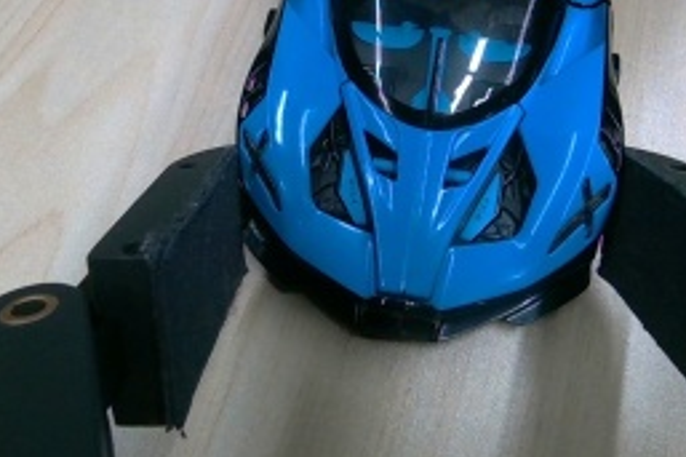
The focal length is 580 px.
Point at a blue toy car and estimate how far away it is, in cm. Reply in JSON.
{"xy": [431, 129], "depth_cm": 8.8}
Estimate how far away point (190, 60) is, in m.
0.135
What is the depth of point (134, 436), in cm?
9.2
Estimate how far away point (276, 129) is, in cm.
8.9
